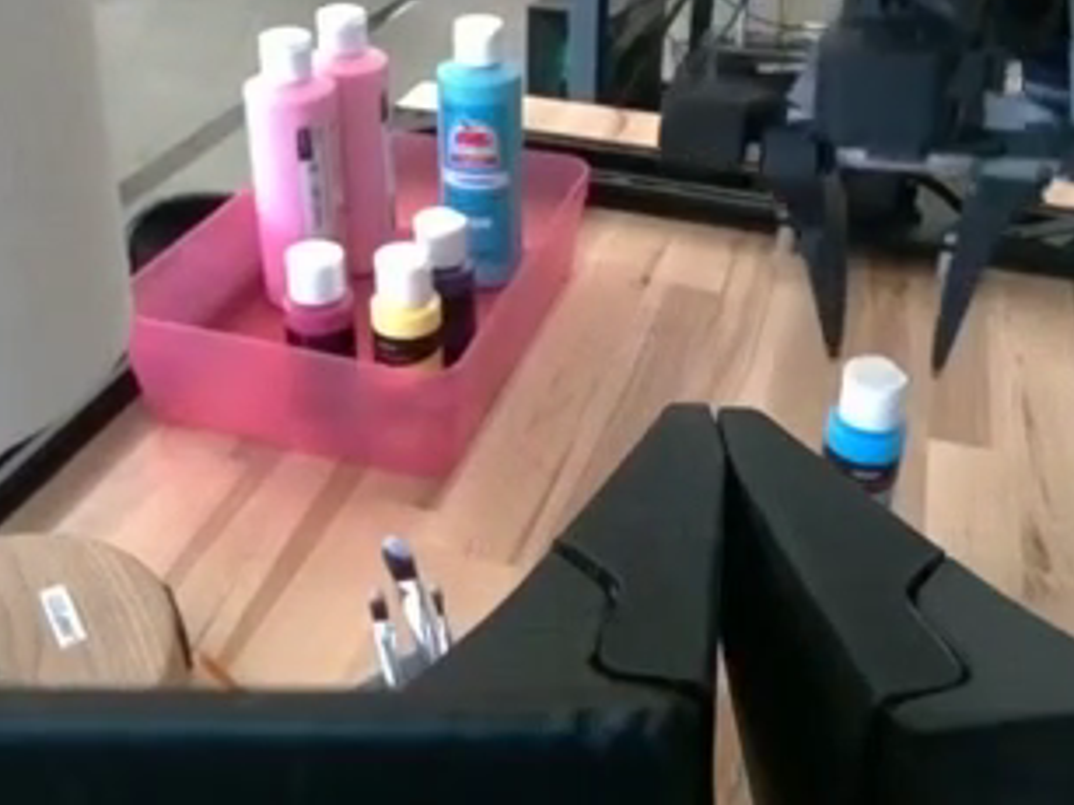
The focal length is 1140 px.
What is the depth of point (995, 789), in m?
0.046
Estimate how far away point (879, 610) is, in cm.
6.7
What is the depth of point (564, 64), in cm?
218.8
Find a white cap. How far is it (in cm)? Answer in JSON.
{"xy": [872, 383], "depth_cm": 46.8}
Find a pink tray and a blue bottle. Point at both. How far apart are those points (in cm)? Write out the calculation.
Pink tray: pixel (236, 383), depth ~ 55.0 cm
Blue bottle: pixel (477, 82), depth ~ 64.5 cm
Gap across the image ~ 19.4 cm
Depth gap = 64.5 - 55.0 = 9.5 cm
Total distance = sqrt(gap across the image**2 + depth gap**2) = sqrt(19.4**2 + 9.5**2) = 21.6 cm
